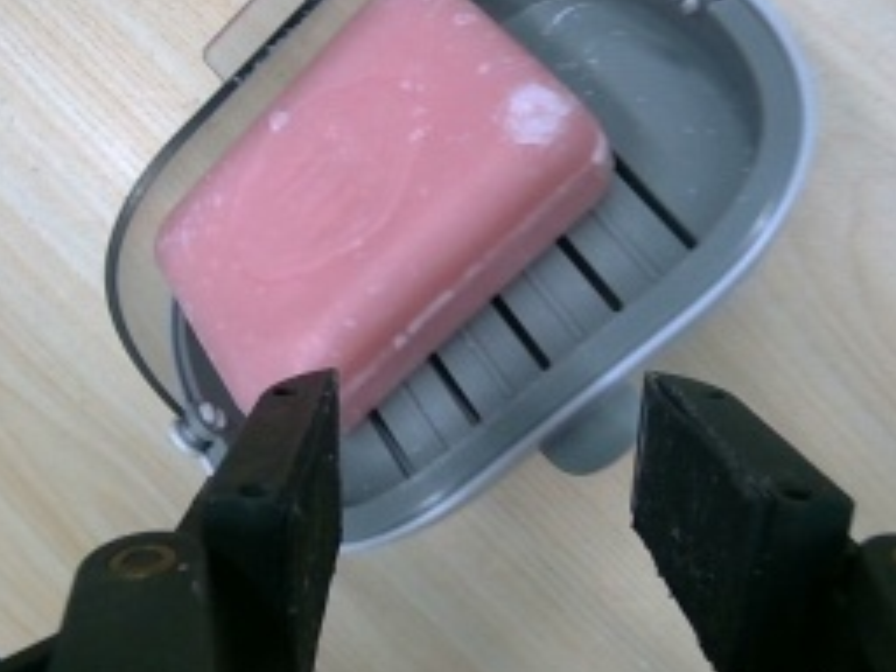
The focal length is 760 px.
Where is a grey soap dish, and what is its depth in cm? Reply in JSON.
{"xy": [687, 78], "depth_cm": 16.3}
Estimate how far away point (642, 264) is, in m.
0.16
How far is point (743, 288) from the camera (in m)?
0.18
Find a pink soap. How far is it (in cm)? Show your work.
Pixel: (418, 166)
Edge pixels: (217, 367), (526, 57)
Span in the image = sqrt((526 - 217)**2 + (367 - 57)**2) = 438 px
Real span ~ 8.8 cm
Depth = focal length * real span / span in the image = 760 * 8.8 / 438 = 15.3 cm
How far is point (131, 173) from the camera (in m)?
0.19
